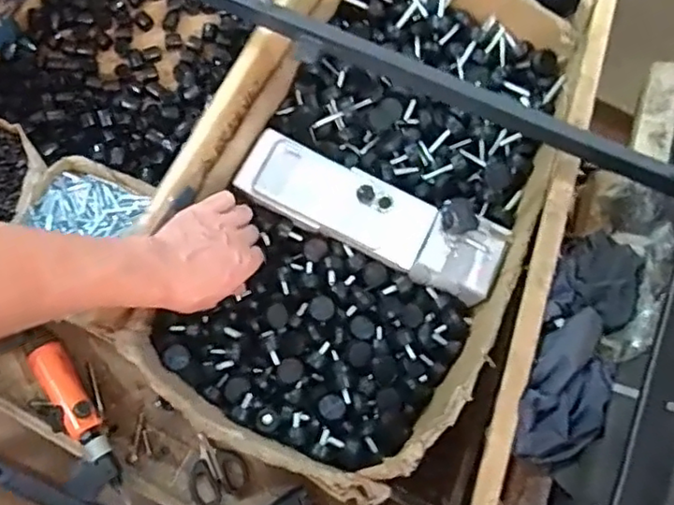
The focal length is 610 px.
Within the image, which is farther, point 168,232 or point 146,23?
point 146,23

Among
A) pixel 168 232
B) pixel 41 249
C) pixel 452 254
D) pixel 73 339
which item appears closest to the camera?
pixel 41 249

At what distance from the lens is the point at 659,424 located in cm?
56.3

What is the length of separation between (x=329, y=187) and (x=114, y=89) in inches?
12.62

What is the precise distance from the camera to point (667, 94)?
0.737 m

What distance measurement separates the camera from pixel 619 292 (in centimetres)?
62.1

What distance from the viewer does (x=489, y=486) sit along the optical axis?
562 millimetres

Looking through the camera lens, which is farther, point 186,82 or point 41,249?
point 186,82

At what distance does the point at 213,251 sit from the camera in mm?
569

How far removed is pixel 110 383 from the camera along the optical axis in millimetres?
747

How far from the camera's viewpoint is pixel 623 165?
1.993ft

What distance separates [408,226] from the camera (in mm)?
706

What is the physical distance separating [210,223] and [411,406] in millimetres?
292

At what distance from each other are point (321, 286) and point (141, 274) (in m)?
0.246

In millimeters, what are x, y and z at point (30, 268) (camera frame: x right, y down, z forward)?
(-212, 11, 408)

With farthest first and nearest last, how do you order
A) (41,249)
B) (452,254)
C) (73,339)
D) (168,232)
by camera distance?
(73,339)
(452,254)
(168,232)
(41,249)

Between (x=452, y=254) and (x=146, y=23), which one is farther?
(x=146, y=23)

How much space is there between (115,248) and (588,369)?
0.438m

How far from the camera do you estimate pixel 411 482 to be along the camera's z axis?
75.9cm

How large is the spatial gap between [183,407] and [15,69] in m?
0.497

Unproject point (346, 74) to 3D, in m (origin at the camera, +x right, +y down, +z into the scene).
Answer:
(0.011, -0.223, 0.761)

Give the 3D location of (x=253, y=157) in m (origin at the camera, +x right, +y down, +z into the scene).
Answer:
(-0.099, -0.112, 0.708)

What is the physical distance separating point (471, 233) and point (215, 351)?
1.010 feet
